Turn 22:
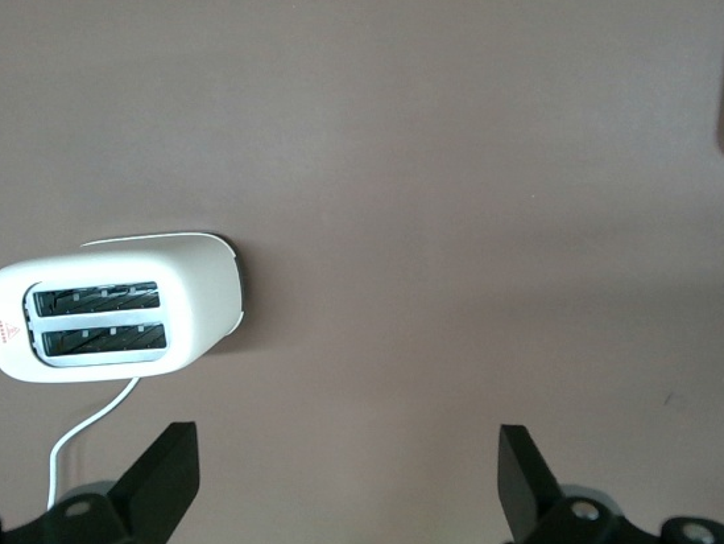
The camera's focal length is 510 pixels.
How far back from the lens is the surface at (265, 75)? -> The camera is 0.615 m from the surface at (265, 75).
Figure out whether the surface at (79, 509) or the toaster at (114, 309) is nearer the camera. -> The surface at (79, 509), it seems.
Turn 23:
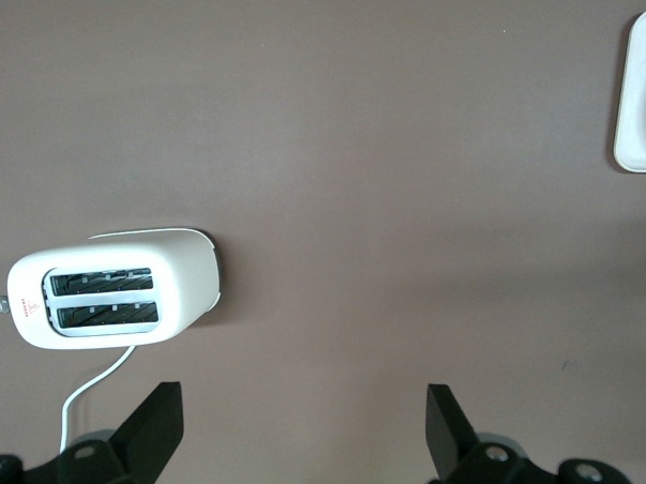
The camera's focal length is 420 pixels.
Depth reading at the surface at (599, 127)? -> 0.596 m or so.
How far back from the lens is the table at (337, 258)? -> About 0.646 m from the camera.
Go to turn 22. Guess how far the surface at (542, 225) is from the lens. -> 0.620 m, roughly.
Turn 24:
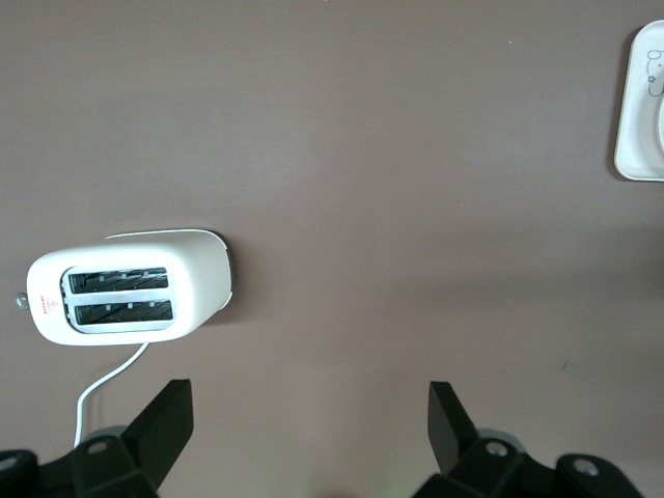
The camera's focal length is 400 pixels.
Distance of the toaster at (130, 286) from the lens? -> The depth is 0.527 m.
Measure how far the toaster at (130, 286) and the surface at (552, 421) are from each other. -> They're about 0.697 m apart.
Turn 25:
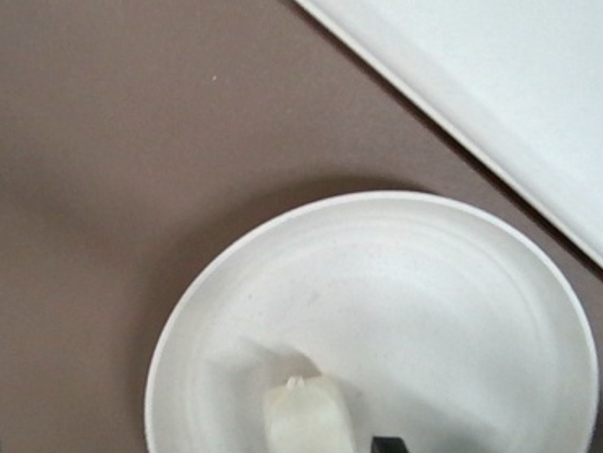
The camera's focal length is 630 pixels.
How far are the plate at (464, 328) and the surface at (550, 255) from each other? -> Roughly 0.052 m in a straight line.
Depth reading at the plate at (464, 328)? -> 0.301 m, roughly.
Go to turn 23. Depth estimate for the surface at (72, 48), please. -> 0.628 m.
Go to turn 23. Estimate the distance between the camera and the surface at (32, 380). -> Approximately 0.705 m.
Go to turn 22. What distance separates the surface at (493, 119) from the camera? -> 0.603 m from the camera.
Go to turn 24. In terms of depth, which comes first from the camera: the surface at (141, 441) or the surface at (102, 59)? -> Pretty sure it's the surface at (141, 441).
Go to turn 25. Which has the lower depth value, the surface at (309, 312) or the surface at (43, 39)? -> That's the surface at (43, 39).
